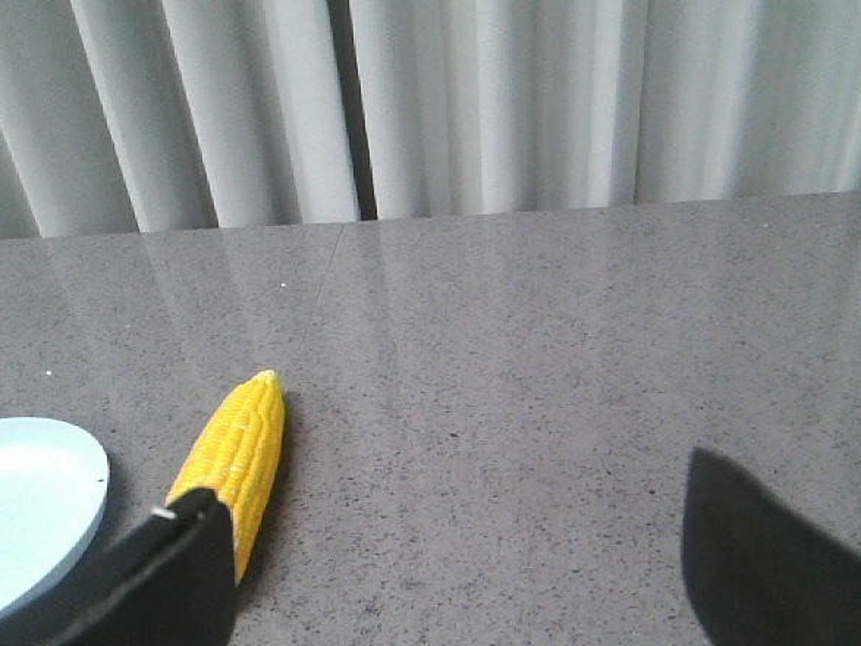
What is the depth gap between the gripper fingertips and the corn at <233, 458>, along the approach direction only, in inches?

9.6 inches.

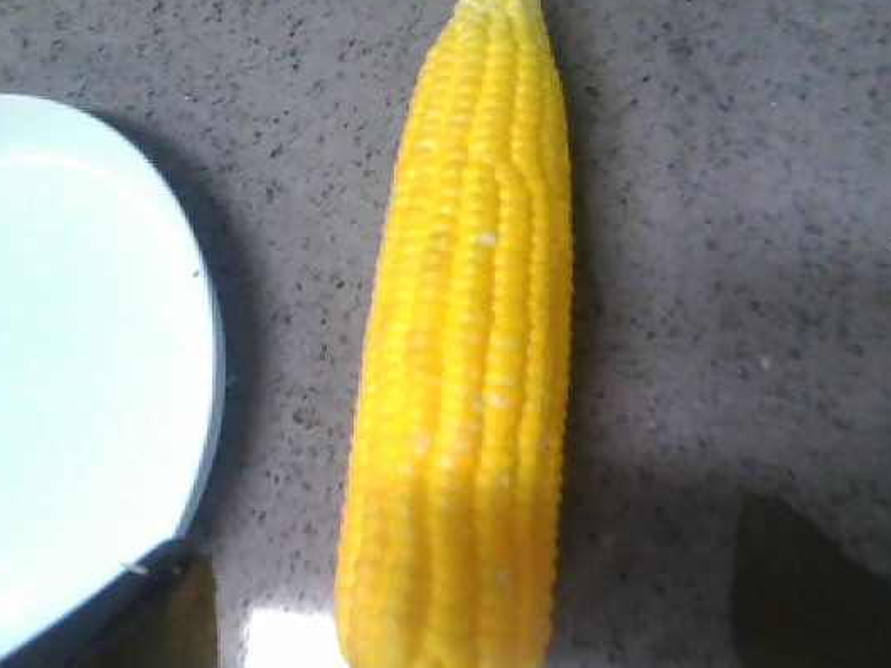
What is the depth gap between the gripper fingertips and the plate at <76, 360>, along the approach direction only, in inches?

5.5 inches.

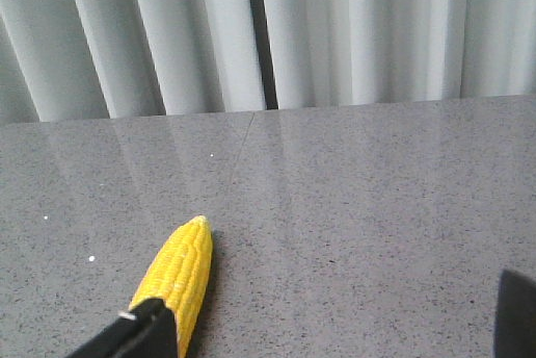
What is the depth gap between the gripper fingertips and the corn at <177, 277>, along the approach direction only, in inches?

9.6 inches.

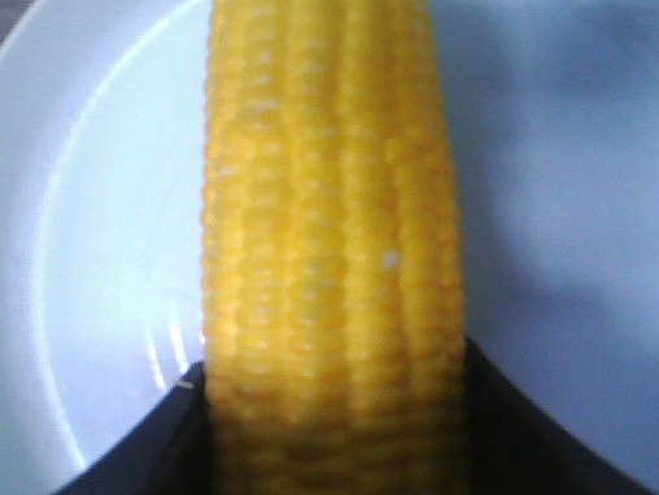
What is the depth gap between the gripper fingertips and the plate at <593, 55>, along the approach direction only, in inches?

1.5 inches.

